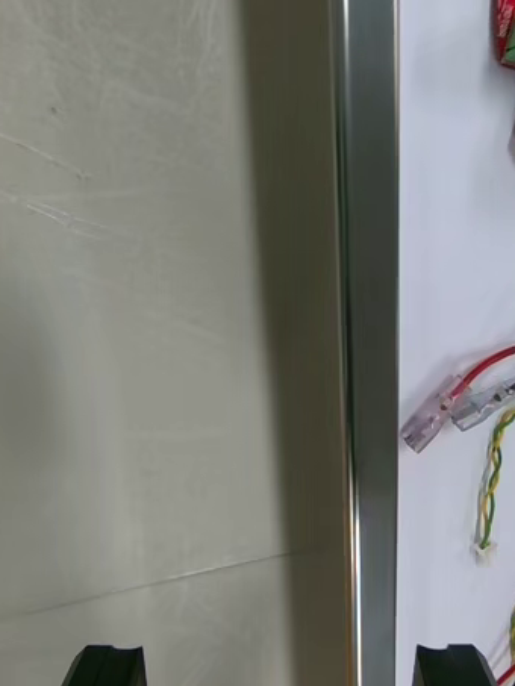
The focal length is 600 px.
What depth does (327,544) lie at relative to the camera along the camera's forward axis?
0.530ft

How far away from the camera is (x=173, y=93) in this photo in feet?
0.39

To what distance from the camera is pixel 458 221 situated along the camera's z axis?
145mm

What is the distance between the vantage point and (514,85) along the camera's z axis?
139 millimetres

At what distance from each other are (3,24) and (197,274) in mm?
56

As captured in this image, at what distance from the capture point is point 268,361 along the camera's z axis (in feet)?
0.46

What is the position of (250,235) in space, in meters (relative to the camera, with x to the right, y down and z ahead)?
(-0.001, -0.023, 0.131)

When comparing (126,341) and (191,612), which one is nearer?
(126,341)

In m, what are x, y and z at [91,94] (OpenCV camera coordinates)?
(-0.031, -0.046, 0.115)

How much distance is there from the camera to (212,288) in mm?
132

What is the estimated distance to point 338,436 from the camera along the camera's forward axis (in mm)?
153

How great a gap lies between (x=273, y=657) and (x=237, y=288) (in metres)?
0.11

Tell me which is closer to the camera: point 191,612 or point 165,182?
point 165,182

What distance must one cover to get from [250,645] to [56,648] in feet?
0.17

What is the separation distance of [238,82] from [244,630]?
0.450 feet

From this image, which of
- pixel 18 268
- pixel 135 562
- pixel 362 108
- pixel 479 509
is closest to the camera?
pixel 362 108

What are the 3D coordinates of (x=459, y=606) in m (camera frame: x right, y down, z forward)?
(0.065, 0.085, 0.185)

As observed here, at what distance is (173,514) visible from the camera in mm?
144

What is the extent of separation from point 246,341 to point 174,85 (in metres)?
0.06

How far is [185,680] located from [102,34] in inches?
6.18

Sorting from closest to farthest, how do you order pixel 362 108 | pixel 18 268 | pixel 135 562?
pixel 362 108, pixel 18 268, pixel 135 562

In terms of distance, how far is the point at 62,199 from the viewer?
0.12 meters

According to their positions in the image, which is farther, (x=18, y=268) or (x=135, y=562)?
(x=135, y=562)
